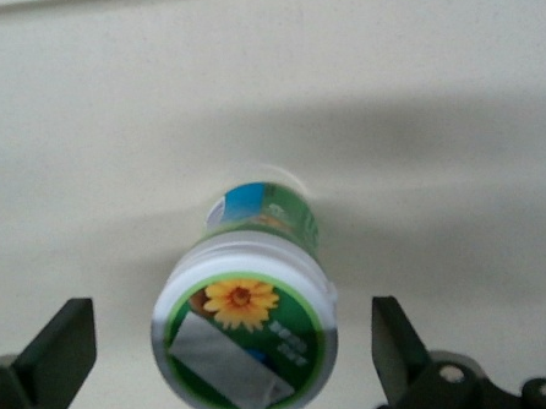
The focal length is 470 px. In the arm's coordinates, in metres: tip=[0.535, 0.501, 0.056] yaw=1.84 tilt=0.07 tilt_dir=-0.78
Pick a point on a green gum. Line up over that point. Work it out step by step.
Green gum: at (245, 334)
Going straight down, the gripper lands at: (235, 301)
Gap right in the picture ≈ 0.005 m
Gap up in the picture ≈ 0.001 m
Picture right, in the arm's axes = (cos(yaw), sin(yaw)) = (cos(1.84), sin(1.84)) = (-0.266, 0.964)
Picture up, in the arm's axes = (-sin(yaw), cos(yaw)) = (-0.964, -0.266)
Move = gap right × picture right + gap up × picture up = 0.005 × (-0.266, 0.964) + 0.001 × (-0.964, -0.266) = (-0.002, 0.005) m
New position = tip + move = (0.535, 0.501) + (-0.002, 0.005) = (0.533, 0.506) m
Length of the move = √((-0.002)² + 0.005²) = 0.005 m
Lined up before moving (within 0.02 m)? 0.005 < 0.02, so yes
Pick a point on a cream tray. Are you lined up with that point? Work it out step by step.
Cream tray: at (480, 90)
Going straight down, the gripper lands at: (235, 301)
Gap right in the picture ≈ 0.100 m
Gap up in the picture ≈ 0.064 m
Picture right, in the arm's axes = (cos(yaw), sin(yaw)) = (cos(1.84), sin(1.84)) = (-0.266, 0.964)
Picture up, in the arm's axes = (-sin(yaw), cos(yaw)) = (-0.964, -0.266)
Move = gap right × picture right + gap up × picture up = 0.100 × (-0.266, 0.964) + 0.064 × (-0.964, -0.266) = (-0.088, 0.079) m
New position = tip + move = (0.535, 0.501) + (-0.088, 0.079) = (0.447, 0.580) m
Length of the move = √((-0.088)² + 0.079²) = 0.118 m
Lined up (within 0.02 m)? 0.118 ≥ 0.02, so no
